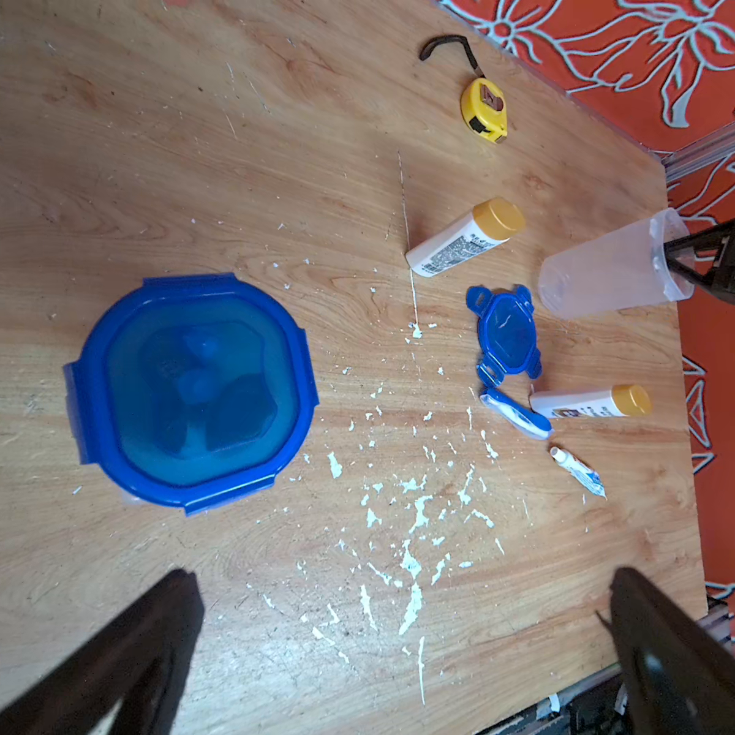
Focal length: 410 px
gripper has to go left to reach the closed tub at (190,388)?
Yep
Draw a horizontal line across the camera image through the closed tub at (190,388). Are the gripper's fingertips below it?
Yep
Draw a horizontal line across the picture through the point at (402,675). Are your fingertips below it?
Nope
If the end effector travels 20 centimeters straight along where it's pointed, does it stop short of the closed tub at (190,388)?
Nope
